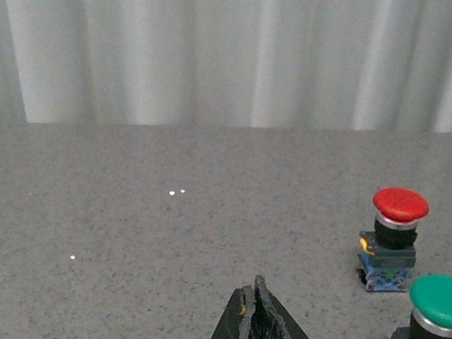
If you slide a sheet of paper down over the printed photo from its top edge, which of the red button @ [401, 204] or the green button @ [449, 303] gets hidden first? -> the red button
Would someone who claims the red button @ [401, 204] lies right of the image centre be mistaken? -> no
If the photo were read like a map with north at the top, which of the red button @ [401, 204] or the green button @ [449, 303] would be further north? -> the red button
